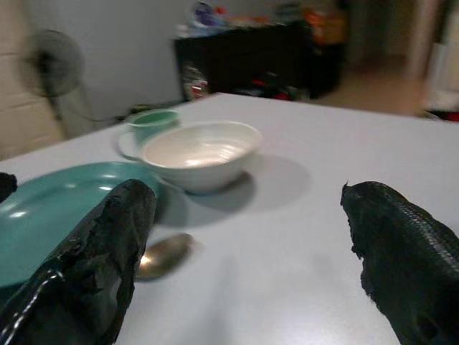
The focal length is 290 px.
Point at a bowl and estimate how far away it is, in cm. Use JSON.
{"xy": [198, 157], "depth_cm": 41.7}
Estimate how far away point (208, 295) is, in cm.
23.7
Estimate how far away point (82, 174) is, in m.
0.383
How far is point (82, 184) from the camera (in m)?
0.377
